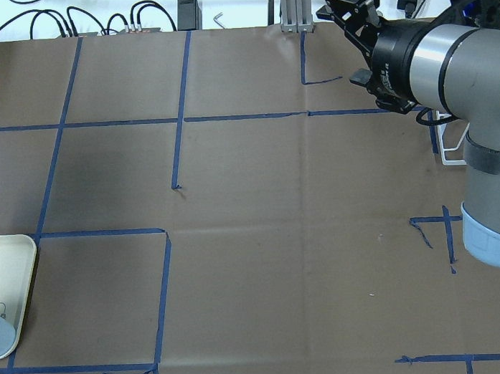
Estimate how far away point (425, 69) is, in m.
0.43
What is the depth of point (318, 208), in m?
0.90
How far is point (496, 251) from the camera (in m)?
0.44
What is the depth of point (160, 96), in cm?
102.6
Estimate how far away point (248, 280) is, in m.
0.85
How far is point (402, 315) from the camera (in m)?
0.81
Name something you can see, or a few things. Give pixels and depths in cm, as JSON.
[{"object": "aluminium frame post", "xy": [296, 18], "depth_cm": 103.7}, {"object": "black power adapter", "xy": [189, 13], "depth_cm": 119.7}]
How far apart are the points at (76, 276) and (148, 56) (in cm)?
49.8
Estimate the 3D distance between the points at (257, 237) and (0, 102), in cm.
63.4
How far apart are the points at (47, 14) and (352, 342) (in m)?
1.07
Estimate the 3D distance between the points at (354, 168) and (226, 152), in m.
0.25
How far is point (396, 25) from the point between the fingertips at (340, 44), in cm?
13.3
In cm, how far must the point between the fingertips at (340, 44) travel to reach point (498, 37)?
24.9
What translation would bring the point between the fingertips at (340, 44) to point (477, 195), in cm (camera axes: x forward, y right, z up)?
-17.5, 10.1, -19.5
